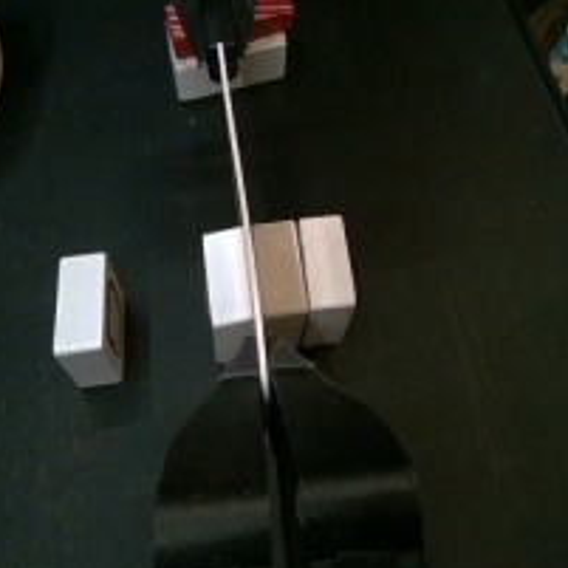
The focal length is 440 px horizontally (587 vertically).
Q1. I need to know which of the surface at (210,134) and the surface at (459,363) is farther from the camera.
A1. surface at (210,134)

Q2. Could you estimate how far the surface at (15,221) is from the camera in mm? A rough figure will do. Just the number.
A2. 226

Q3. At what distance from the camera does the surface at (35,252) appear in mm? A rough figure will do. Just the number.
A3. 221

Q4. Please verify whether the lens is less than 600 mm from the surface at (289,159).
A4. Yep.

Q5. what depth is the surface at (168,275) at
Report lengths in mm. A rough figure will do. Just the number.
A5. 219

